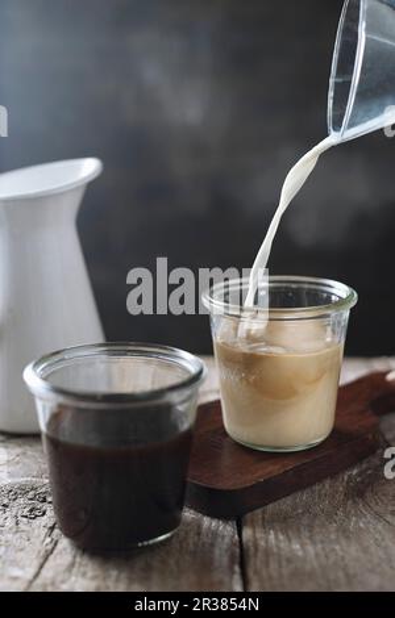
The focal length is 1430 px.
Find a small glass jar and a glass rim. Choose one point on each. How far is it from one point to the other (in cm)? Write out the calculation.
Small glass jar: at (116, 438), depth ~ 67.6 cm
Glass rim: at (112, 350), depth ~ 75.9 cm
Offset across the image ~ 4.0 cm
Depth offset = 75.9 - 67.6 = 8.3 cm
Total distance = sqrt(offset across the image**2 + depth offset**2) = sqrt(4.0**2 + 8.3**2) = 9.2 cm
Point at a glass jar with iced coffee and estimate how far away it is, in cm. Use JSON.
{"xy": [279, 359], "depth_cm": 75.8}
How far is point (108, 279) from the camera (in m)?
1.044
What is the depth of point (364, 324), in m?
1.051
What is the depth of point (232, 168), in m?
1.006
